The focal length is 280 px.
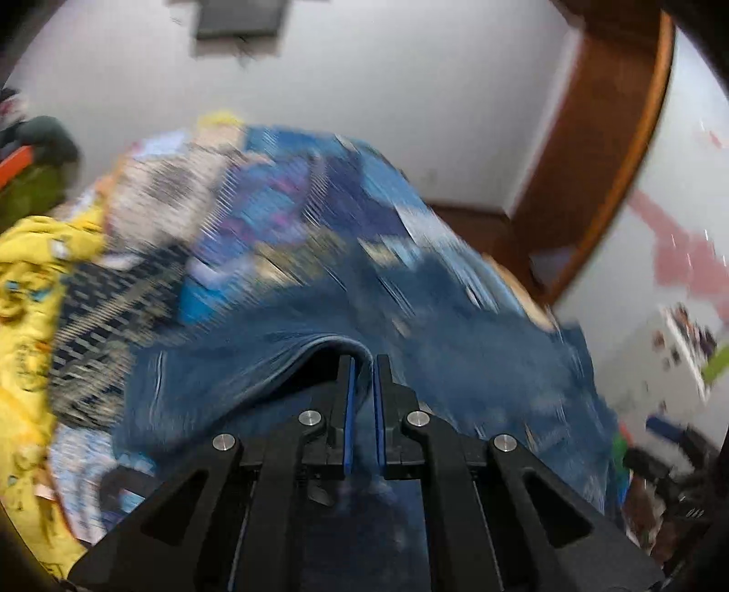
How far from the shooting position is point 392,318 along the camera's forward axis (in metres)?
0.30

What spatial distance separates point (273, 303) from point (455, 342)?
0.684 feet

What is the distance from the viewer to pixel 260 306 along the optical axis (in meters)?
0.26

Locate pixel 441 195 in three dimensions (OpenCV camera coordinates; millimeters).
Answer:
(516, -675, 1789)

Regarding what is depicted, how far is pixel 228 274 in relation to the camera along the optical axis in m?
0.35

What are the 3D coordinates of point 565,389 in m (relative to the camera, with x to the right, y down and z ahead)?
(0.260, 0.124, 0.284)

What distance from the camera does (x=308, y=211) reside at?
0.43 m

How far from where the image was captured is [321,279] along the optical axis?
29.3cm

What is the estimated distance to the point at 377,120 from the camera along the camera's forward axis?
1.26m

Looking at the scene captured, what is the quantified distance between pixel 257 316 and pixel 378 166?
55.9cm

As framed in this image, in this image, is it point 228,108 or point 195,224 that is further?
point 228,108

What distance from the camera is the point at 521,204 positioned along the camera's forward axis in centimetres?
186.8

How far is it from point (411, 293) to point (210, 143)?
20.55 inches

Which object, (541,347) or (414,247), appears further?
(414,247)

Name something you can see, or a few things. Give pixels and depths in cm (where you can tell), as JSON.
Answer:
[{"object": "patchwork bedspread", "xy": [292, 219], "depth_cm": 42.0}, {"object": "sleeve", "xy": [292, 360]}]

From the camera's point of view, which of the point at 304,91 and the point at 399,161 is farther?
the point at 399,161

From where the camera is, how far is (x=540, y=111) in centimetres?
141.9

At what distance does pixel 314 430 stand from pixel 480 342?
30.1 cm
